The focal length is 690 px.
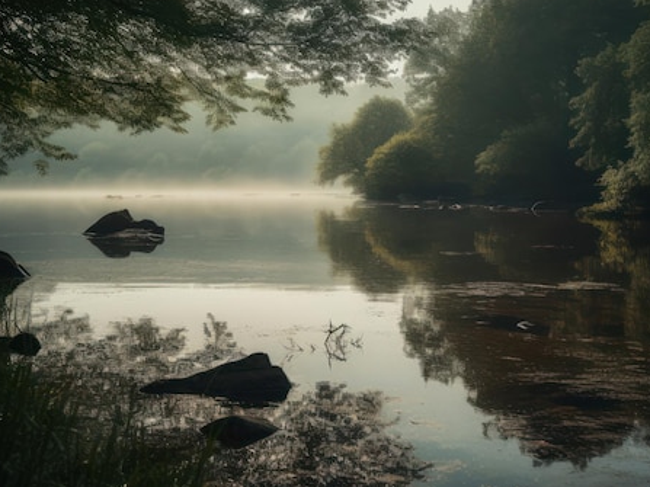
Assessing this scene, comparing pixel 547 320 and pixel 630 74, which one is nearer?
pixel 547 320

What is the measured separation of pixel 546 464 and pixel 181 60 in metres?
10.9

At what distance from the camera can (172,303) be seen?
1504 cm

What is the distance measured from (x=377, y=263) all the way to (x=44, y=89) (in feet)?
37.9

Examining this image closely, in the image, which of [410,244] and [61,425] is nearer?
[61,425]

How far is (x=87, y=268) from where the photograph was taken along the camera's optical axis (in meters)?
20.9

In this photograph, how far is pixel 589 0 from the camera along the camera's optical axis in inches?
2426

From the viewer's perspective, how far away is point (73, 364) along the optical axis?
9.25 m

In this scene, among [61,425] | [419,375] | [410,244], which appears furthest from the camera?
[410,244]

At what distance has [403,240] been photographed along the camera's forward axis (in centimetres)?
2970

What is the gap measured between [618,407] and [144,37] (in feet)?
33.1

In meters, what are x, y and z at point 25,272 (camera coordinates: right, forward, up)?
(-8.36, 19.21, -0.81)

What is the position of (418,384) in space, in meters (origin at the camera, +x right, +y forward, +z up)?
(1.25, 9.27, -1.89)

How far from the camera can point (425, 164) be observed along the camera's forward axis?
69.0 metres

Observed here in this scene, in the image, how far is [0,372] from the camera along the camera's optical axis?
18.0ft

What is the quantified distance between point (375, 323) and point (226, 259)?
36.7 feet

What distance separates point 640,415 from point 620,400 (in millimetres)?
498

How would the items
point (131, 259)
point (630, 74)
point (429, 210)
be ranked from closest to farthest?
point (131, 259)
point (630, 74)
point (429, 210)

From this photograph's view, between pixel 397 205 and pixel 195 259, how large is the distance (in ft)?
143

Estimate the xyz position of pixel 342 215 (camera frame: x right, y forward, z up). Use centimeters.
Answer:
(127, 4972, 200)

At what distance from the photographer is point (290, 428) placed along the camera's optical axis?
750 centimetres

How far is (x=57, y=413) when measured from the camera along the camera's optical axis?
16.3 ft

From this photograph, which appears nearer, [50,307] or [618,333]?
[618,333]
